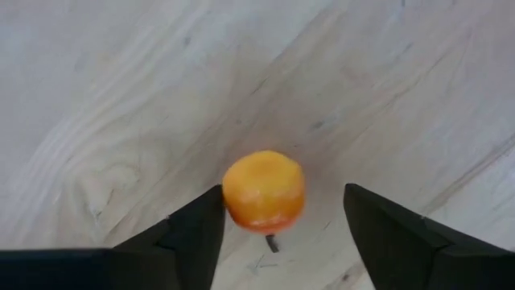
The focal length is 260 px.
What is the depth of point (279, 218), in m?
0.093
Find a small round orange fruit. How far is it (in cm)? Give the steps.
Location: (265, 192)
Endpoints: (227, 170), (299, 216)
Size in pixels = sqrt((299 - 227)^2 + (216 - 170)^2) = 85 px
Actual size: about 3.2 cm
Distance = focal length * actual size / size in pixels = 260 * 3.2 / 85 = 9.8 cm
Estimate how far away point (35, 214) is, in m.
0.116
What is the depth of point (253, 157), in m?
0.101
